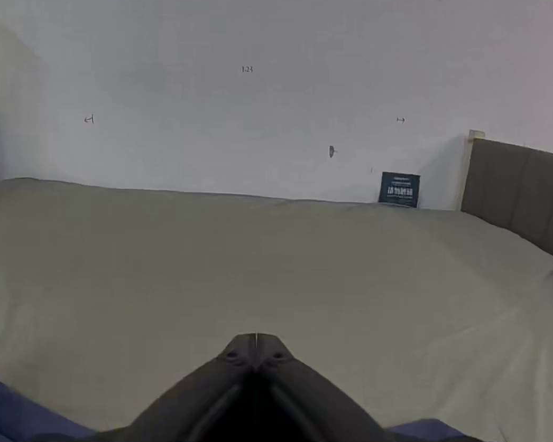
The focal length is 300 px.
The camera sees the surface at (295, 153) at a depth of 109.4 cm.
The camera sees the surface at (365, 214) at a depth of 95.1 cm.
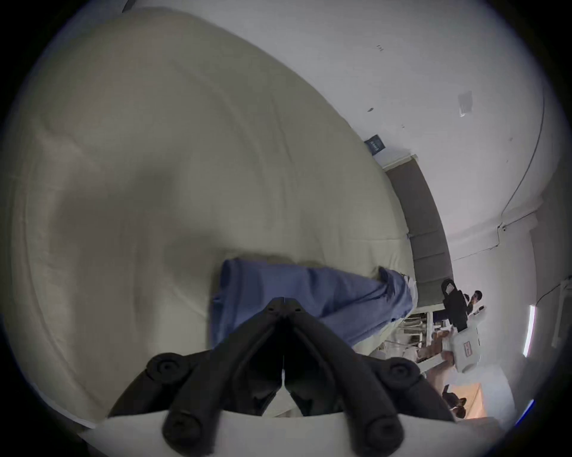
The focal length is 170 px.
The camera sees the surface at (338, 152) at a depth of 48.1 cm.
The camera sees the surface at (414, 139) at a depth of 96.0 cm.
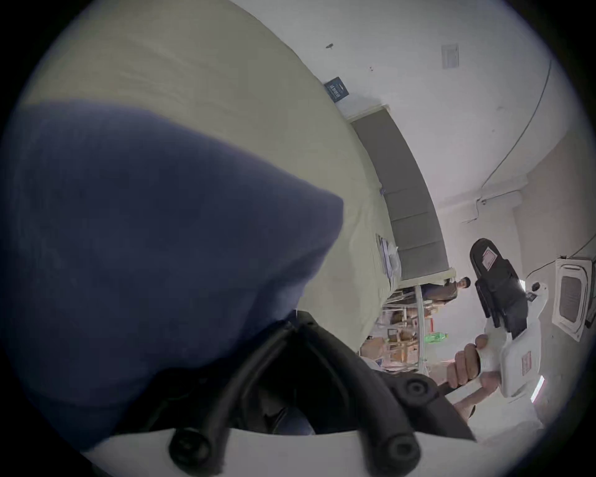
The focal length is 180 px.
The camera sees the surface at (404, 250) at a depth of 81.5 cm.
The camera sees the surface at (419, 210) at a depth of 78.9 cm.
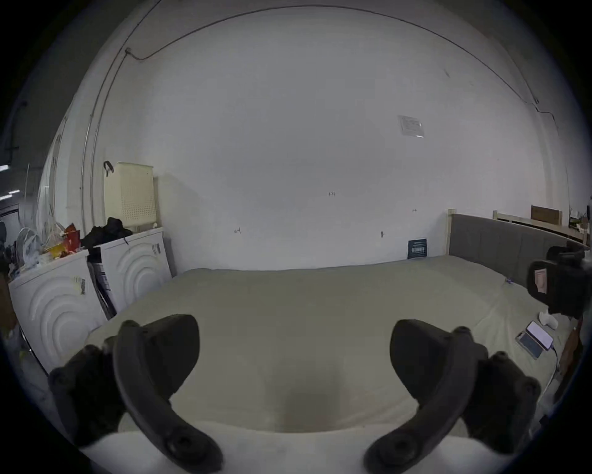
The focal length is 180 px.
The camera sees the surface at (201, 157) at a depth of 105.2 cm.
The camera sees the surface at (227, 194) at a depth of 109.3 cm.
